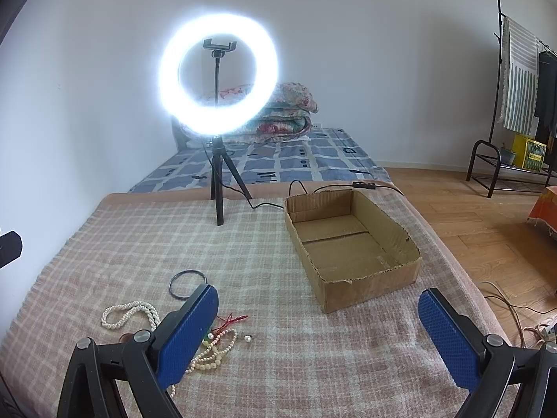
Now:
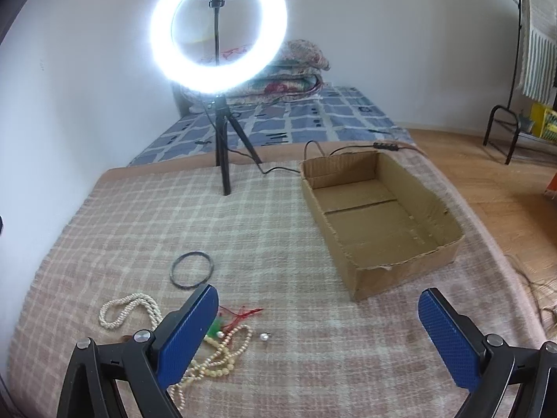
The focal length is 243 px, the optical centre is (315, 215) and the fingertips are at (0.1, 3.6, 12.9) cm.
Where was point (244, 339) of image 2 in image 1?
[230, 340]
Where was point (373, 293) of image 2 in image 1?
[341, 306]
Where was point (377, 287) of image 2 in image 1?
[343, 301]
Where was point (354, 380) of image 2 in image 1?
[322, 375]
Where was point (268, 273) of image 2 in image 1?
[253, 289]
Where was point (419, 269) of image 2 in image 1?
[380, 286]
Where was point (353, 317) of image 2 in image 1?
[324, 326]
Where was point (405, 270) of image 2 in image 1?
[366, 286]
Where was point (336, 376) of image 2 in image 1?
[307, 372]
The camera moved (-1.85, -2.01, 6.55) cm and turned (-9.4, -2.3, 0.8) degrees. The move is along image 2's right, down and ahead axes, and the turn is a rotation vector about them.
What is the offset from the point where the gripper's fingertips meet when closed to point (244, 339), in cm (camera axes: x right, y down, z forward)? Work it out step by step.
Match in image 1: (230, 340)
Lens distortion: too large to triangulate
Depth by eye ≈ 24.2 cm
Right of the camera ≈ -8.2 cm
Down from the camera ≈ 14.2 cm
From the fingertips = (right, down, depth) - fingertips = (-8.2, 14.2, 24.2) - (0.1, 3.6, 12.9) = (-8.3, 10.6, 11.3) cm
Is that point where the fingertips would close? no
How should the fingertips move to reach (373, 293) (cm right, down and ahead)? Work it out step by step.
Match in image 1: (341, 306)
Lens distortion: small
Without the rotation = (341, 306) rotated by (9.4, 2.3, -0.8) degrees = (350, 263)
Parallax in y = 263 - 293 = -30 px
Pixels from centre = 263 - 215 = 48 px
Depth = (focal length · move down - pixels from centre · move ahead) / parallax = (243 · (-2.01) - 48 · 6.55) / (-30) = (-488.43 - 314.4) / (-30) = -802.83 / (-30) = 26.8 cm
Right of the camera ≈ 6.7 cm
Down from the camera ≈ 9.0 cm
From the fingertips = (right, down, depth) - fingertips = (6.7, 9.0, 26.8) - (0.1, 3.6, 12.9) = (6.6, 5.4, 13.9) cm
Is that point where the fingertips would close? no
